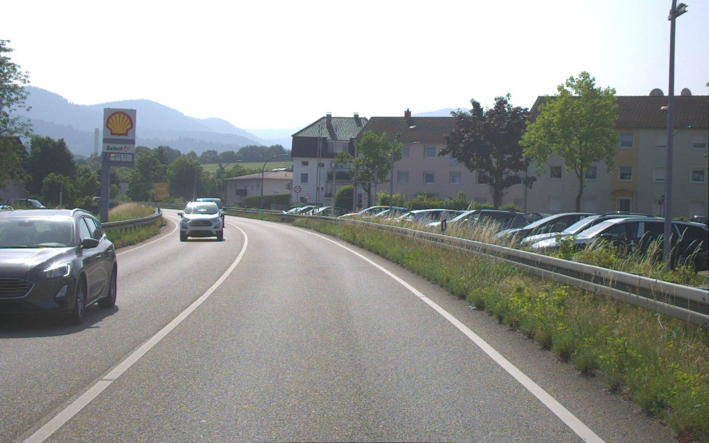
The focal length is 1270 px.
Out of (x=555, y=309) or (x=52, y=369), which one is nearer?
(x=52, y=369)

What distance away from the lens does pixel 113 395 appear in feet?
34.1

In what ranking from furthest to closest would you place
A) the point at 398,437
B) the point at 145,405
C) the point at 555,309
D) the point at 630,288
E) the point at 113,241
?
the point at 113,241, the point at 555,309, the point at 630,288, the point at 145,405, the point at 398,437

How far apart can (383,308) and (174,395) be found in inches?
345

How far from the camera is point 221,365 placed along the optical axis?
40.1ft

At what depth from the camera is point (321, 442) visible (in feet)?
27.2

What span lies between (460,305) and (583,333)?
24.5 ft

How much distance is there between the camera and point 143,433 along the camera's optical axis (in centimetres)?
861

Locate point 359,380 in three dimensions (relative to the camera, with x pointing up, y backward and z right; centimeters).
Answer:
(-144, -1125, 7)

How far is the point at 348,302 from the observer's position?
66.1 feet

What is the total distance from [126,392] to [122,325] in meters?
5.92

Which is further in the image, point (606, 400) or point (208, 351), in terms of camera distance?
point (208, 351)

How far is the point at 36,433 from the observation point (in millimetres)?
8554

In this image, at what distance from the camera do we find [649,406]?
29.7 ft

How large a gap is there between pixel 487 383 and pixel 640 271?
4440 millimetres

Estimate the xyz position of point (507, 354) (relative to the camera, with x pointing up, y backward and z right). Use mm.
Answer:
(-1418, -13159, 1612)

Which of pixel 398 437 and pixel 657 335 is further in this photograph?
pixel 657 335

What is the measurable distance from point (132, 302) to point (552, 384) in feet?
33.1

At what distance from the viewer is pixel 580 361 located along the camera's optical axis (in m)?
11.4

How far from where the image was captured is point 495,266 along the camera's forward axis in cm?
2053

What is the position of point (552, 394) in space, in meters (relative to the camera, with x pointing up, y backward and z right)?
(-1.45, -10.37, 1.64)

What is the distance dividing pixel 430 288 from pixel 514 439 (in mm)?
15102

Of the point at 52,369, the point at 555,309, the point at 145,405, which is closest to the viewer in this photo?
the point at 145,405
